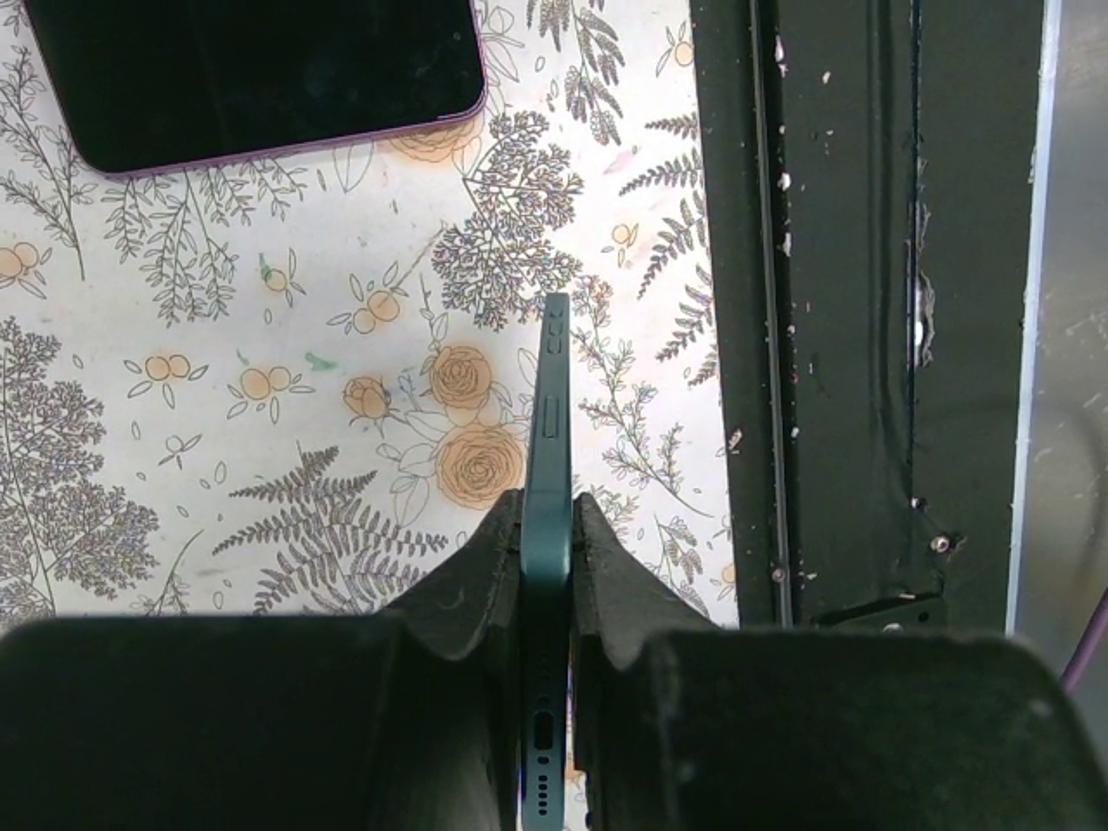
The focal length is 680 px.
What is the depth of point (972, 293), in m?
0.312
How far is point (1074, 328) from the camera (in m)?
0.328
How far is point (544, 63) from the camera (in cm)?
25.8
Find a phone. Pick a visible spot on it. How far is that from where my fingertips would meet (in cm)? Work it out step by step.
Where the fingertips would meet: pixel (547, 509), depth ≈ 14.9 cm
Phone: pixel (163, 82), depth ≈ 23.2 cm
Ahead = object depth - fingertip depth = 23.2 - 14.9 = 8.3 cm
Right of the fingertips ≈ -13.4 cm
Down from the fingertips ≈ -13.7 cm
Total distance = √(ahead² + right² + down²) = √(8.3² + (-13.4)² + (-13.7)²) = 20.9 cm
